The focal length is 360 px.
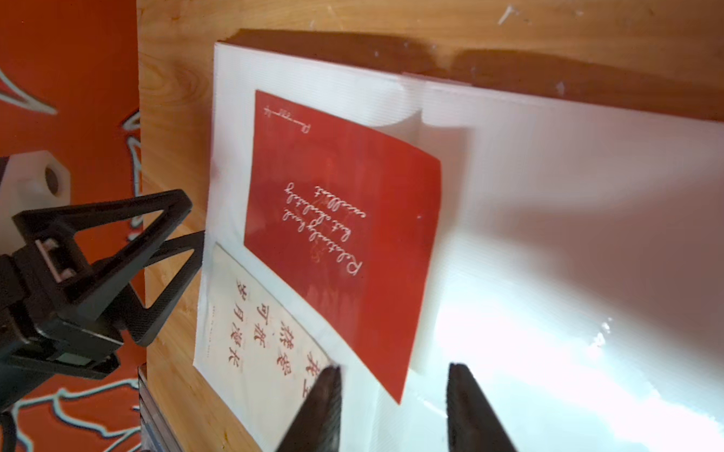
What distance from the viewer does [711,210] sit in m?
0.087

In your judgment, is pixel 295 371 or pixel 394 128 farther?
pixel 295 371

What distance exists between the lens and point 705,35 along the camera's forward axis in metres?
0.083

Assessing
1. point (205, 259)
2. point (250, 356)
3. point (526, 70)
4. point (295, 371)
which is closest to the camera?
point (526, 70)

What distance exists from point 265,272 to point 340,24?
14.1 centimetres

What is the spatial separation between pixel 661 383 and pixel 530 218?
0.185 ft

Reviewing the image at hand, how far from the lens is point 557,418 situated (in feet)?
0.413

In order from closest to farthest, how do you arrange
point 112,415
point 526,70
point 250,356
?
1. point 526,70
2. point 250,356
3. point 112,415

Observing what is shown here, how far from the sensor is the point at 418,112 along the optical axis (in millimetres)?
136

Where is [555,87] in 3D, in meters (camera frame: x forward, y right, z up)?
(0.112, 0.065, 0.043)

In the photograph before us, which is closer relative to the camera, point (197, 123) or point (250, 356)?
point (250, 356)

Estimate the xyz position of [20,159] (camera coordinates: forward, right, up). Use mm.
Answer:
(258, -223, 43)

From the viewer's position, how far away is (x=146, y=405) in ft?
1.819

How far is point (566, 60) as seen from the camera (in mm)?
107

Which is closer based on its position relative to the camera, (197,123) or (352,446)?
(352,446)

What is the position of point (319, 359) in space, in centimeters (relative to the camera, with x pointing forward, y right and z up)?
(20.4, -2.1, -6.4)

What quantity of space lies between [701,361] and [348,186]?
0.438 ft

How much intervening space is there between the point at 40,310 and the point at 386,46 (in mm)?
211

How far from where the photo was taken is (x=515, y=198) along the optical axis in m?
0.120

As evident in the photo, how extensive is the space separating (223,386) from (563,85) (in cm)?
28.6

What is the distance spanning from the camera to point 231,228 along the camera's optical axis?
25.8cm

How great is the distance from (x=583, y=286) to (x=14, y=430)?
24.57 inches

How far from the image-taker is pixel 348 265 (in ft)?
0.582
